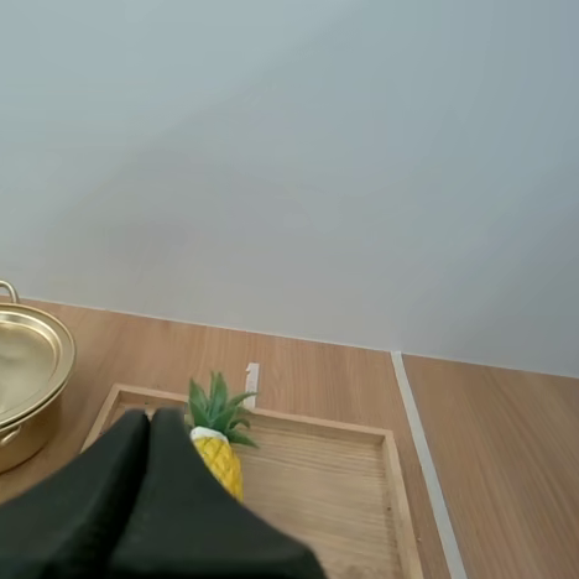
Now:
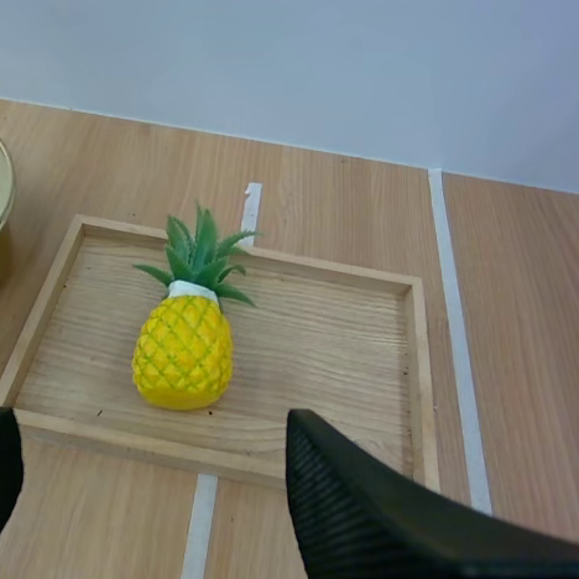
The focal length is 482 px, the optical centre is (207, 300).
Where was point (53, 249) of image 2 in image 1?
[93, 412]
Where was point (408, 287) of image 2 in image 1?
[382, 437]
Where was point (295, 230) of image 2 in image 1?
[287, 398]
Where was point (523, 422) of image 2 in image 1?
[500, 553]
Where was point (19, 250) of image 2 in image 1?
[65, 413]
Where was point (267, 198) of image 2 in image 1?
[264, 374]
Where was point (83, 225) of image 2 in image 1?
[120, 391]
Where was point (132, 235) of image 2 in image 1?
[159, 399]
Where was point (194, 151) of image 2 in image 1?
[205, 340]
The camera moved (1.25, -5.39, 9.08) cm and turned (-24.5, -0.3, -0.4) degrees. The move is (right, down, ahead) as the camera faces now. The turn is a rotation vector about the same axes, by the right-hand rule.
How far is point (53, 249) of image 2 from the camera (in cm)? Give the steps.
Same point in image 1: (93, 412)
Lens distortion: small
Corrected for the turn = (93, 412) rotated by (24.5, 0.3, 0.4) degrees = (96, 202)
Parallax in y = 202 - 249 = -47 px
Pixels from centre = 202 - 300 = -98 px
Depth = (focal length * move down - pixels from centre * move ahead) / parallax = (482 * (-5.39) - (-98) * 9.08) / (-47) = (-2597.98 - (-889.84)) / (-47) = -1708.14 / (-47) = 36.3 cm
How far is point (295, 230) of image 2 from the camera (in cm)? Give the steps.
Same point in image 1: (287, 398)
Lens distortion: small
Corrected for the turn = (287, 398) rotated by (24.5, 0.3, 0.4) degrees = (290, 189)
Parallax in y = 189 - 230 = -41 px
Pixels from centre = 189 - 300 = -111 px
Depth = (focal length * move down - pixels from centre * move ahead) / parallax = (482 * (-5.39) - (-111) * 9.08) / (-41) = (-2597.98 - (-1007.88)) / (-41) = -1590.1 / (-41) = 38.8 cm
